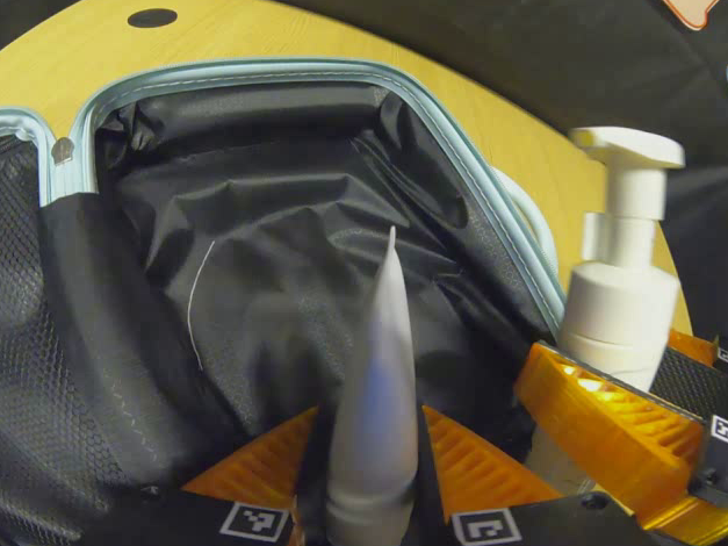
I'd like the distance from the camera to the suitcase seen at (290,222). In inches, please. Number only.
9.0
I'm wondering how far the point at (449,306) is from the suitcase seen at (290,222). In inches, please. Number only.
4.9
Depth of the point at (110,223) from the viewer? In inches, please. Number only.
4.8
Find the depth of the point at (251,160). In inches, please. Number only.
8.8
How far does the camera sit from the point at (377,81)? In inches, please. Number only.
9.3
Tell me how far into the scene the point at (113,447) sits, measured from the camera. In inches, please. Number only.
3.4
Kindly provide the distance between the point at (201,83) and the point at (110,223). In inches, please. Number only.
4.4
